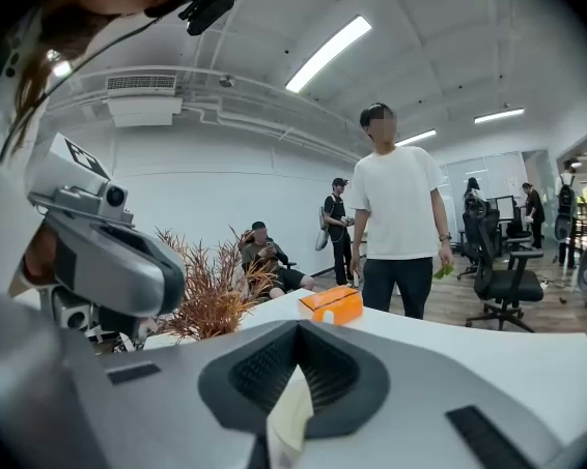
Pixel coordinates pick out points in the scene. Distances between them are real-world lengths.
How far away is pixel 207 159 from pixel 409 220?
2.65 metres

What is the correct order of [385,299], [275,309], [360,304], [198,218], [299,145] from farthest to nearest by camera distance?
[299,145] → [198,218] → [385,299] → [275,309] → [360,304]

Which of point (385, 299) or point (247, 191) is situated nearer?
point (385, 299)

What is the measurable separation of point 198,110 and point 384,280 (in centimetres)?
272.8

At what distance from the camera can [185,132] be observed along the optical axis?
1938mm

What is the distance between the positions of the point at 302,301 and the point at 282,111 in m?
3.51

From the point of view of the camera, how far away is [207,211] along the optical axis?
84.91 inches

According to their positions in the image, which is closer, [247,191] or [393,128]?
[393,128]

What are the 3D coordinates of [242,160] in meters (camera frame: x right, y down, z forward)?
(-0.865, -1.252, 2.473)

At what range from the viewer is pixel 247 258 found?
5.934ft

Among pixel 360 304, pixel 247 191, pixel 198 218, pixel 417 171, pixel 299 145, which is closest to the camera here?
pixel 360 304

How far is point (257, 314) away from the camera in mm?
471

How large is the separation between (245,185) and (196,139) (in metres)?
1.10

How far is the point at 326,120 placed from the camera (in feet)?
10.48

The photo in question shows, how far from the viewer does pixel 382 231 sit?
74.8 centimetres

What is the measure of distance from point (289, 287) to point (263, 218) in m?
1.39

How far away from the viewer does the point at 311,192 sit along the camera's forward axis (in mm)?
3272

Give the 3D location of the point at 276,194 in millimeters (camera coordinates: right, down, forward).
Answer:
(-311, -739, 2812)

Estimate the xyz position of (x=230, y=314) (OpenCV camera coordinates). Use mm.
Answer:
(-93, 117, 206)

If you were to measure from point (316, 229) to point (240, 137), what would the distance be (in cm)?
230.9

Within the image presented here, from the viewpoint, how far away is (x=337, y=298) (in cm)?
36.2

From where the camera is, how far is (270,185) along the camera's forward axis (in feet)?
9.02
